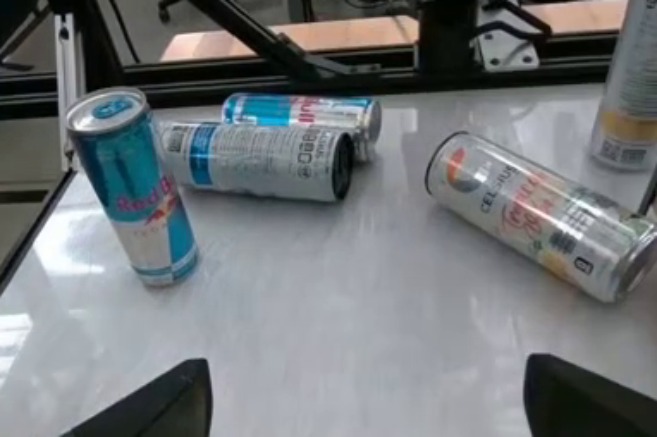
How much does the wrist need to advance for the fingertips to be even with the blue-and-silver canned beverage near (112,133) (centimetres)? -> Looks like 24.6 centimetres.
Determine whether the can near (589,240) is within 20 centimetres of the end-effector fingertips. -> No
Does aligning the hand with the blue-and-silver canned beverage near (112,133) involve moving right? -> No
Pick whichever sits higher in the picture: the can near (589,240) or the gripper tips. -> In the picture, the can near (589,240) appears higher than the gripper tips.
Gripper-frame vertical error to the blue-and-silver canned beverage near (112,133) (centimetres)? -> The gripper should go 2.9 centimetres up.
